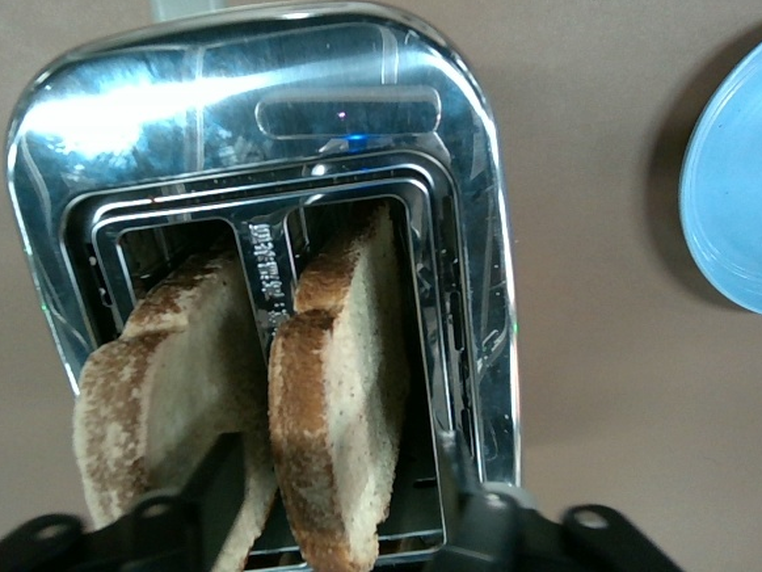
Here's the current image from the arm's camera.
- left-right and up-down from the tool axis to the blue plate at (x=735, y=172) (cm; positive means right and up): 23.9, 10.5
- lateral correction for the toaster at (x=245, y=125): left
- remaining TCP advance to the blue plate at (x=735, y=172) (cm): 16.5
